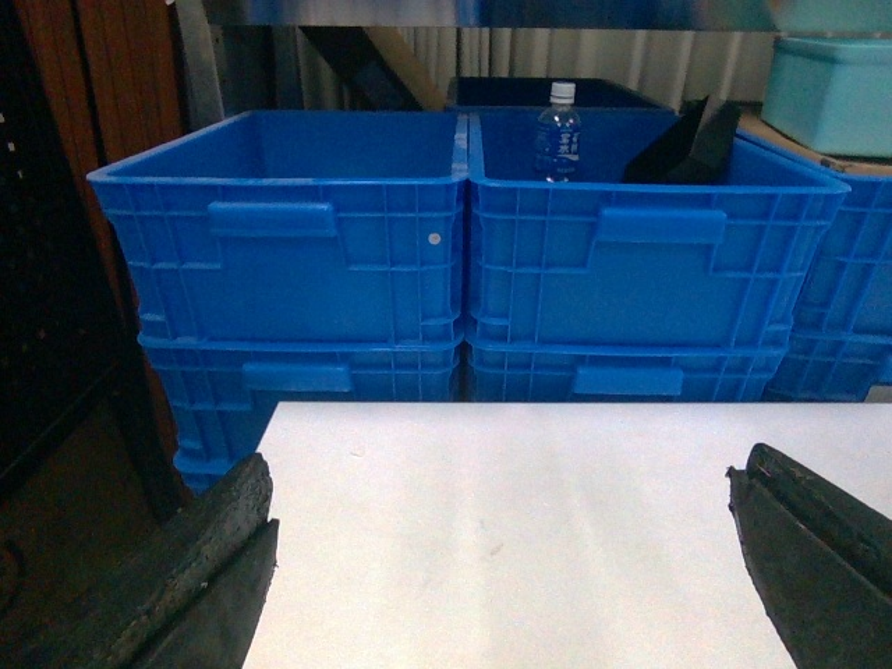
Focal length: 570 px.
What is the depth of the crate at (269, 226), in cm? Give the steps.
Actual span: about 29.5 cm
Edge pixels: (113, 224), (461, 229)
Apparent span = sqrt((461 - 113)^2 + (229 - 224)^2) = 348 px
Depth = focal length * actual span / apparent span = 570 * 29.5 / 348 = 48.3 cm
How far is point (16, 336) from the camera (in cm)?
77.7
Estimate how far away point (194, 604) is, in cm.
7.3
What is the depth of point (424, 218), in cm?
47.0
